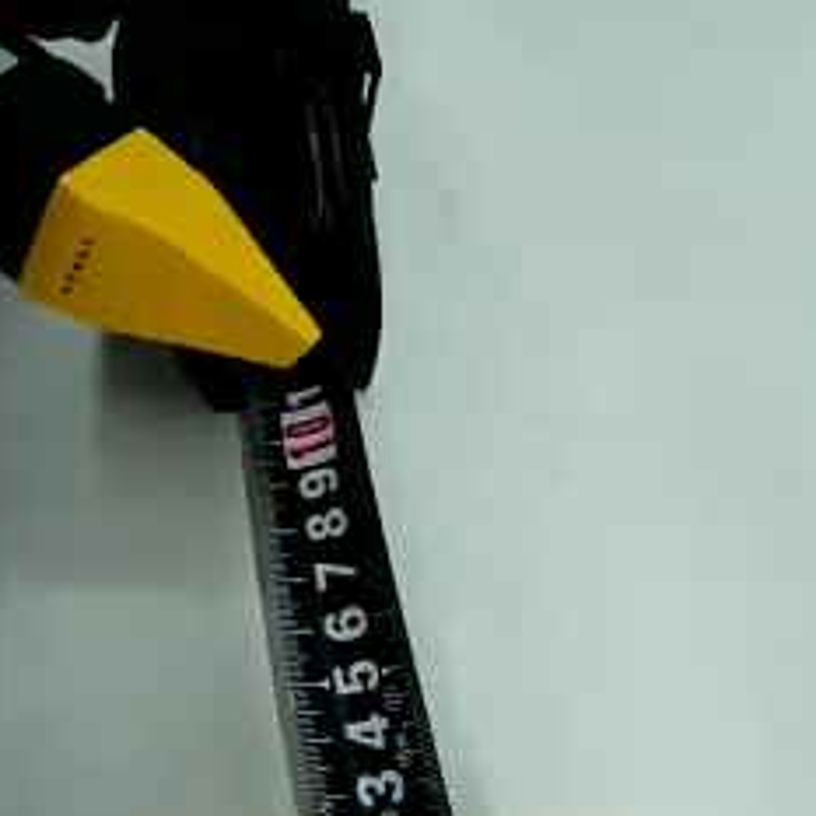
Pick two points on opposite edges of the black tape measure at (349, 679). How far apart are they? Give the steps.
Actual span ≈ 2.2 cm
Opposite edges: (282, 696), (412, 664)
Apparent span = √((412 - 282)² + (696 - 664)²) = 134 px
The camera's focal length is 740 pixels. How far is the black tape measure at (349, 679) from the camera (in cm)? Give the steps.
Distance = focal length · actual span / apparent span = 740 · 2.2 / 134 = 12.1 cm
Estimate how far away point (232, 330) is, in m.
0.118
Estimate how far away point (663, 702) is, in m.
0.141
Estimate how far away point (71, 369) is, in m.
0.170
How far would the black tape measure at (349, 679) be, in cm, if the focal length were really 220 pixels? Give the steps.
Distance = focal length · actual span / apparent span = 220 · 2.2 / 134 = 3.6 cm
